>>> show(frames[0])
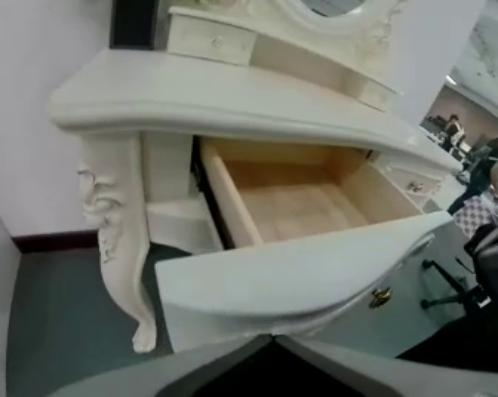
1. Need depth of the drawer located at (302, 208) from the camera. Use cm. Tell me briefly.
Roughly 36.4 cm.
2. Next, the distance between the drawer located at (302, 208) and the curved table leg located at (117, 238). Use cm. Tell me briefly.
About 29.0 cm.
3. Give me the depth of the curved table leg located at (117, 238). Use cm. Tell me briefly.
About 30.1 cm.
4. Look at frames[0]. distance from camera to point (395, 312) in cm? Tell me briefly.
That's 100.0 cm.
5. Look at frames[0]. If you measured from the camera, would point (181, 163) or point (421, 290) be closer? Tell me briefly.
Point (181, 163) sits closer.
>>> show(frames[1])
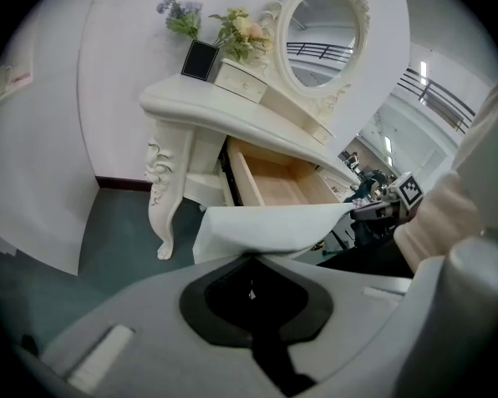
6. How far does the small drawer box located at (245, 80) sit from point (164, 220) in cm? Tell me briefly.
Close to 50.9 cm.
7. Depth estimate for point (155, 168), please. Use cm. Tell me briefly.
19.9 cm, roughly.
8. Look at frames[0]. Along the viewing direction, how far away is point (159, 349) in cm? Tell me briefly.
I'd say 62.5 cm.
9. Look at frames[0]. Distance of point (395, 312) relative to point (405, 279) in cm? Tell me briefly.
Estimated: 32.8 cm.
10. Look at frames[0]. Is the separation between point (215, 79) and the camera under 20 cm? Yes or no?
No
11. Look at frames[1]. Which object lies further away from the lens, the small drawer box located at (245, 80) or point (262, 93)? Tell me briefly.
Point (262, 93) sits farther back.
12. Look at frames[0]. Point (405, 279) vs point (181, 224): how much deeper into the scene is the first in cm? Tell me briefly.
89.3 cm behind.
